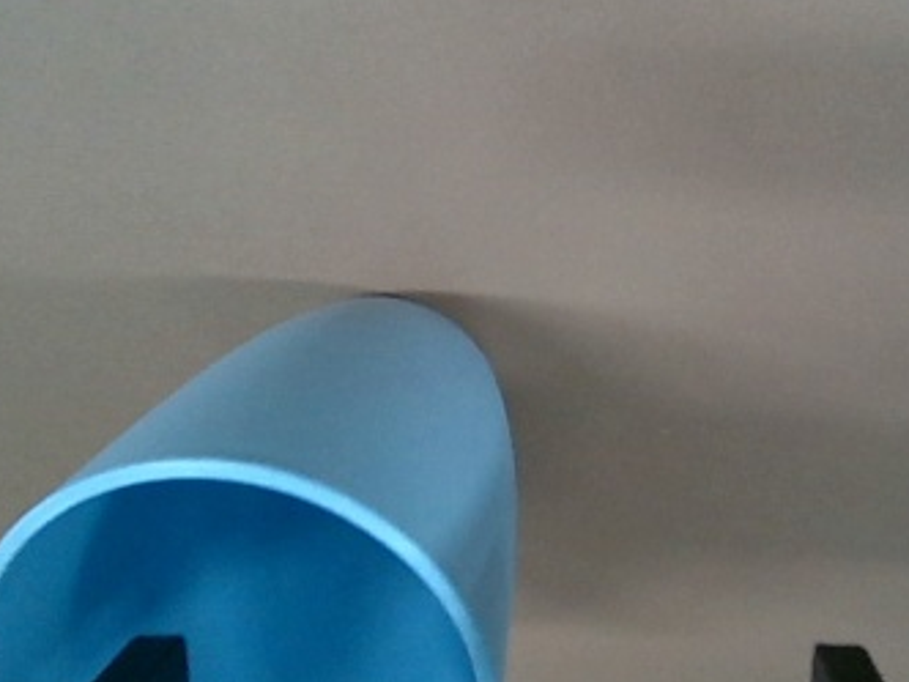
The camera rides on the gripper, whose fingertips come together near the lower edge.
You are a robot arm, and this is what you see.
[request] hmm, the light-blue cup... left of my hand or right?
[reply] Left.
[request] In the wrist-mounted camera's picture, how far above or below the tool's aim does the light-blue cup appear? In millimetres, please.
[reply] Down 21 mm.
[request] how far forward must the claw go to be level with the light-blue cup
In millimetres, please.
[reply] 40 mm.
